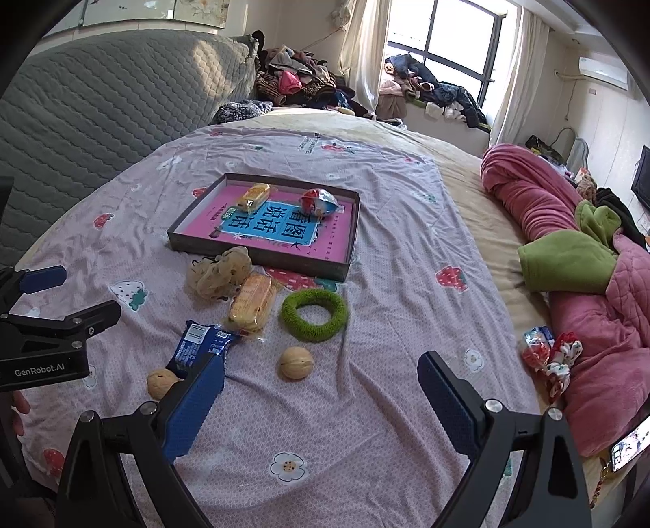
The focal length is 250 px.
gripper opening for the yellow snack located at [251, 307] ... 0.043m.
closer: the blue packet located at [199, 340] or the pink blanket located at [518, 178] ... The blue packet.
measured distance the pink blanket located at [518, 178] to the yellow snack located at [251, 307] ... 0.900m.
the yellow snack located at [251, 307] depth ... 0.271m.
